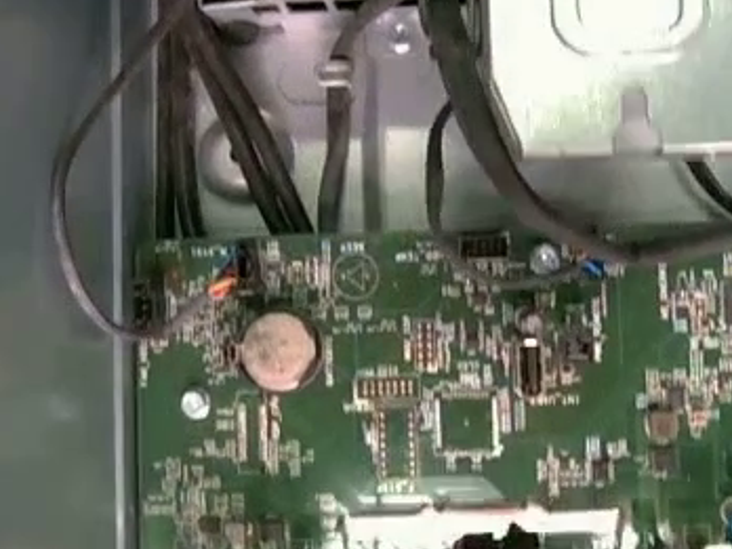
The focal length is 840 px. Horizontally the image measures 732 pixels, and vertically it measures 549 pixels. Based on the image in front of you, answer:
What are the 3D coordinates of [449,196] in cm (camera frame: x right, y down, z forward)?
(2.4, -2.2, 23.4)

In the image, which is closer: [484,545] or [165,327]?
[484,545]

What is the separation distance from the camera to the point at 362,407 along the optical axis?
22.5cm

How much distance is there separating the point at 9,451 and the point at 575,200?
15.3 cm

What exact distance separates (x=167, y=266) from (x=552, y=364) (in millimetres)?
106

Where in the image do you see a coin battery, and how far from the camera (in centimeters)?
(280, 352), 22.0 centimeters

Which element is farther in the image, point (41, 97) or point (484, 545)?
point (41, 97)

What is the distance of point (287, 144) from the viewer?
0.797 feet

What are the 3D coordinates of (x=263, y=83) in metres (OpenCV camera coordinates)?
(-0.030, -0.057, 0.244)

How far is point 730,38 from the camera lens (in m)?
0.13

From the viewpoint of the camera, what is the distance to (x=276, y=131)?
24.3 cm

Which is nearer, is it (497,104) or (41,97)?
(497,104)

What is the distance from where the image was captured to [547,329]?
21.8cm

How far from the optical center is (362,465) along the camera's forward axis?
0.23 meters

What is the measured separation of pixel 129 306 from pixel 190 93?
64mm

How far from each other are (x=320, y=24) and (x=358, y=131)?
33 mm

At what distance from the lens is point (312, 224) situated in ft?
0.79

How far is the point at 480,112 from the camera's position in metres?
0.15
